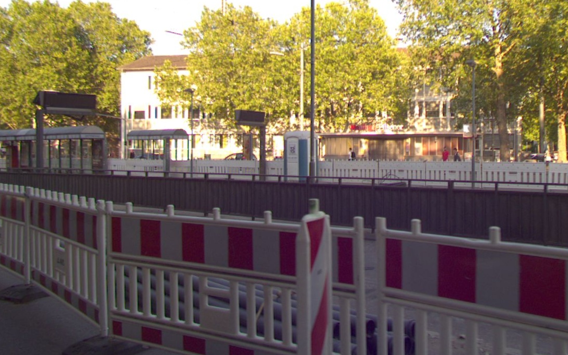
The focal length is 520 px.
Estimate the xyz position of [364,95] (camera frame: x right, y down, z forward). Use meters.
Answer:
(9.63, -9.54, 61.41)

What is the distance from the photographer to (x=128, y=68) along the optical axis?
69803 mm

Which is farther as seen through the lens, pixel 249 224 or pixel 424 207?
pixel 249 224

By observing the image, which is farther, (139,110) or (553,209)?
(139,110)

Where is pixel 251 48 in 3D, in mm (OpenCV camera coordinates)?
(-3220, -12615, 52259)

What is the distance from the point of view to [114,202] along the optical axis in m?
13.9

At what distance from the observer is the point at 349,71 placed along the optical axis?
171ft

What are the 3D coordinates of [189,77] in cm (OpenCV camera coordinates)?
(-1006, -1050, 5700)

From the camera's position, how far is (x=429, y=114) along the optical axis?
65.1 m

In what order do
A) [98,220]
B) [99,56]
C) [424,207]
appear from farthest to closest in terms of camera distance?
1. [99,56]
2. [98,220]
3. [424,207]

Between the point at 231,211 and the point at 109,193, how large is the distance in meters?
4.33

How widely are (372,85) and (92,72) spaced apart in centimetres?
4415

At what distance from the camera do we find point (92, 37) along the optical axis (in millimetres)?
77757

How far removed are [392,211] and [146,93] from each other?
211 feet

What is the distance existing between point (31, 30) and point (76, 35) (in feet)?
30.7

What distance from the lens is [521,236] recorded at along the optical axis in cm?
729

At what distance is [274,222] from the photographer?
10.8m

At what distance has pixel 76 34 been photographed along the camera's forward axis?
78.3 m

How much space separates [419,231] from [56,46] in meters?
74.5

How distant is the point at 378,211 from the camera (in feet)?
29.0

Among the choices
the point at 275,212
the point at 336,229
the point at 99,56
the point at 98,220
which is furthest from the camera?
the point at 99,56

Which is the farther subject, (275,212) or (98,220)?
(98,220)

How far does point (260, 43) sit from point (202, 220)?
43815 millimetres
